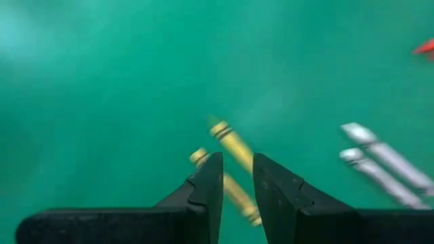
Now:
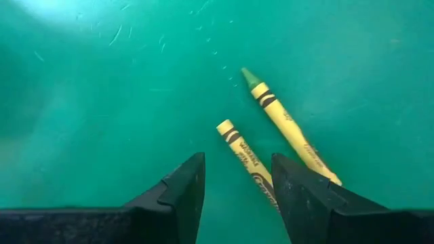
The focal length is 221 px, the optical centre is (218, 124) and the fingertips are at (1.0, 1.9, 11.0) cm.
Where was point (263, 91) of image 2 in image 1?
[220, 128]
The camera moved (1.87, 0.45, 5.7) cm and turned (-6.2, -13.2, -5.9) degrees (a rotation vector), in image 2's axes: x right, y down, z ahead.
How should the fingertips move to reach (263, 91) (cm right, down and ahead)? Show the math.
In image 1: (220, 128)
Lens distortion: small
Without the rotation = (220, 128) rotated by (6.2, 13.2, 5.9) degrees = (273, 107)
Shift in y = 107 − 91 = 16 px
Pixels from centre = 107 − 124 = -17 px
Depth = (focal length × move down − pixels from centre × move ahead) / shift = (221 × 0.45 − (-17) × 5.7) / 16 = (99.45 − (-96.9)) / 16 = 196.35 / 16 = 12.3 cm
Right of the camera = (x − centre x) × depth / focal length = (263 − 218) × 12.3 / 221 = 2.5 cm
Down from the camera = (y − centre y) × depth / focal length = (91 − 124) × 12.3 / 221 = -1.8 cm
From the fingertips = (right, down, depth) − fingertips = (2.5, -1.8, 12.3) − (1.0, 1.9, 11.0) = (1.5, -3.7, 1.3) cm
Between the fingers? no
